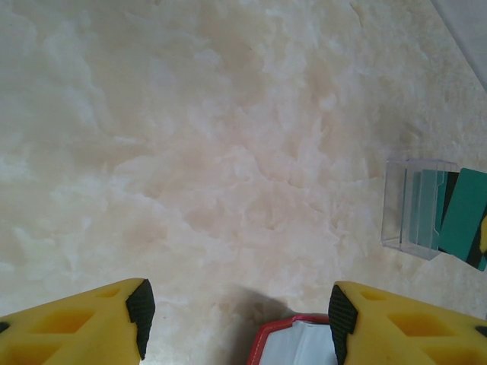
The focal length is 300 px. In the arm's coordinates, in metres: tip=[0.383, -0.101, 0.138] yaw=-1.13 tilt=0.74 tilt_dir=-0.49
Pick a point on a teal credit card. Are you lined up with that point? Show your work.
Teal credit card: at (464, 217)
Spot straight below the gripper: (128, 230)
Error right in the image: about 0.291 m
Error up in the image: about -0.005 m, after correcting for the viewing angle (in raw pixels, the point is above the landing spot)
Image right, in the arm's axes = (cos(yaw), sin(yaw)) = (cos(-1.13), sin(-1.13)) = (0.427, -0.904)
Image up, in the arm's axes = (-sin(yaw), cos(yaw)) = (0.904, 0.427)
Move = error right * image right + error up * image up = 0.291 * (0.427, -0.904) + (-0.005) * (0.904, 0.427) = (0.120, -0.265) m
Goal = tip + move = (0.383, -0.101) + (0.120, -0.265) = (0.503, -0.366) m
Length of the move = sqrt(0.120^2 + (-0.265)^2) = 0.291 m
Lined up (within 0.02 m)? 0.291 >= 0.02, so no
